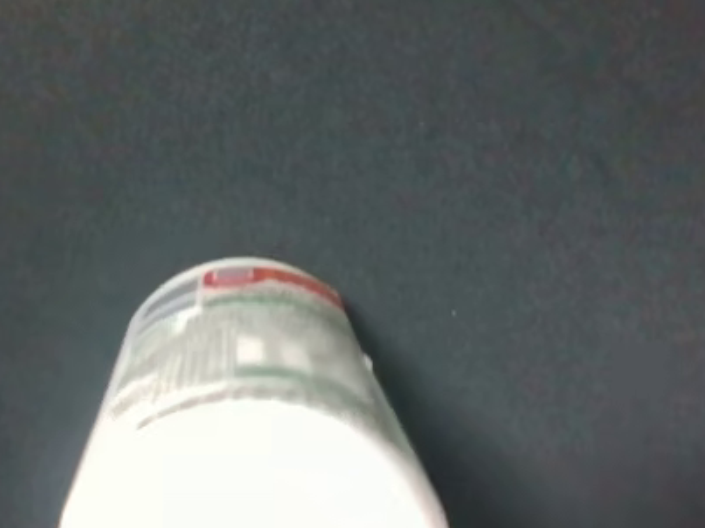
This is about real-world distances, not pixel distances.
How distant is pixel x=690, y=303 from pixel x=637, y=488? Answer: Approximately 1.9 inches.
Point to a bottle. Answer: x=259, y=525
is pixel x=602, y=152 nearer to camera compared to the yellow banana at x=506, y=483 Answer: No yellow banana in view.
